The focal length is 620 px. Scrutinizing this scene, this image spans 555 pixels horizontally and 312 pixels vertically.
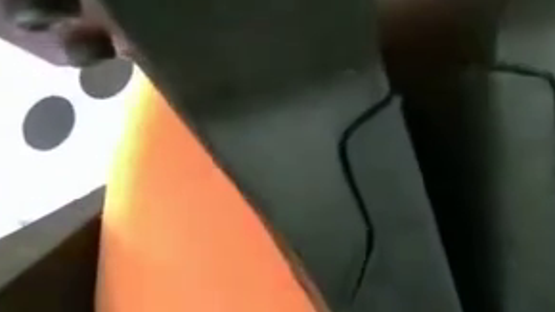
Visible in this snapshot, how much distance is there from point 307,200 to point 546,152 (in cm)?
2.2

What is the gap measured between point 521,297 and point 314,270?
0.066ft

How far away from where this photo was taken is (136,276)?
0.08m

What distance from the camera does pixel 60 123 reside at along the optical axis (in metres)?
0.28

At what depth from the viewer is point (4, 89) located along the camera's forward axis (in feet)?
0.94

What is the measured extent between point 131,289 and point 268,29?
45 millimetres

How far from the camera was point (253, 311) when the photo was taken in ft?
0.24

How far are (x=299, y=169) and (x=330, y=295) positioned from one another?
0.041 ft

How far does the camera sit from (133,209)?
80 millimetres

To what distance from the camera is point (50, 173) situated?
0.28 meters

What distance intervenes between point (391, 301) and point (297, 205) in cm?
1.3

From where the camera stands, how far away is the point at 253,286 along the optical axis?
7.4cm

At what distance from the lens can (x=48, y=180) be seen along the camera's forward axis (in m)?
0.28

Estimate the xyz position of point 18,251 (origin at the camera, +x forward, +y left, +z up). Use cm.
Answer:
(8.1, 3.2, -1.2)

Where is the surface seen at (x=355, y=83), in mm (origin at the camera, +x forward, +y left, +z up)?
(49, -6, 6)

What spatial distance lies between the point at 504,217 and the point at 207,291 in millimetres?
36

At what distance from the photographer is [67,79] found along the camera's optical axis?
11.14 inches

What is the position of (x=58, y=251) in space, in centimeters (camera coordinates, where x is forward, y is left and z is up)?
(8.2, 2.8, -1.2)
